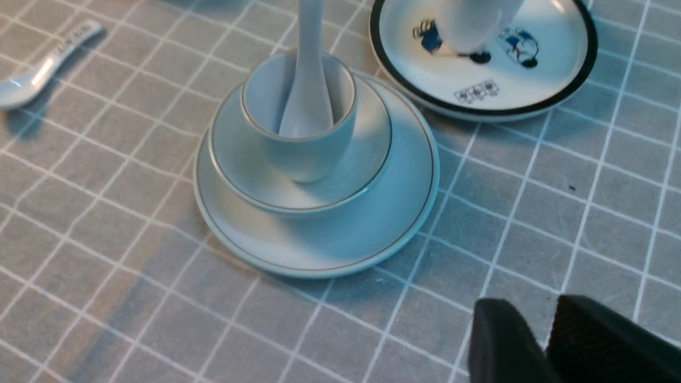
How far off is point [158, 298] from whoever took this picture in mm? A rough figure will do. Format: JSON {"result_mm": 346}
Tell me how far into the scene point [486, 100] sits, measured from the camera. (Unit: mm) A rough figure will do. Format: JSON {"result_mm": 416}
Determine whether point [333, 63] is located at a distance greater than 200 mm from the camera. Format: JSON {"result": true}
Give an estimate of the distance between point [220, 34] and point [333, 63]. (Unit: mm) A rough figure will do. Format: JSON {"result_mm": 187}
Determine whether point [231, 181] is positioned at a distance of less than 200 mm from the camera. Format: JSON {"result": false}
